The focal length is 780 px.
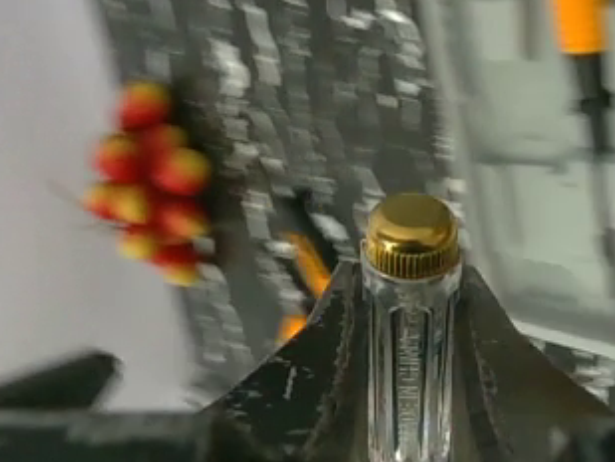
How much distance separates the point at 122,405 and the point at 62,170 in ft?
0.832

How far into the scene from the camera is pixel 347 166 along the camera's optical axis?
488mm

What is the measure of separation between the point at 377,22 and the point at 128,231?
1.092 ft

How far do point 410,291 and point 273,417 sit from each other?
0.127 feet

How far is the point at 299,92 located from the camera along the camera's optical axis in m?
0.507

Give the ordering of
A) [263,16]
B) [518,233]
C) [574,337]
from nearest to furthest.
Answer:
[574,337] < [518,233] < [263,16]

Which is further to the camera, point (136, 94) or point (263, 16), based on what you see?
point (136, 94)

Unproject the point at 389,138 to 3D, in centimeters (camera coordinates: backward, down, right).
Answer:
(-44.3, -5.3, 4.7)

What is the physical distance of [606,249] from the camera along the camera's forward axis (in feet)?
1.044

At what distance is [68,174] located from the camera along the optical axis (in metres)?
0.799

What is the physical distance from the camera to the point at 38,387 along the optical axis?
28.7 centimetres

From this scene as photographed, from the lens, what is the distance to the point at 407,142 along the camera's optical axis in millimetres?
432

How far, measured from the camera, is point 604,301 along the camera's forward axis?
1.098 ft

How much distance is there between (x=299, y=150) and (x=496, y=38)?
0.223 m

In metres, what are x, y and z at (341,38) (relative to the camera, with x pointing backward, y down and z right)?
(-0.451, -0.112, 0.020)

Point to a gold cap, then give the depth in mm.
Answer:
(412, 235), 110 mm

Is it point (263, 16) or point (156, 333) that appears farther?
point (156, 333)

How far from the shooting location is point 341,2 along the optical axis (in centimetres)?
44.0
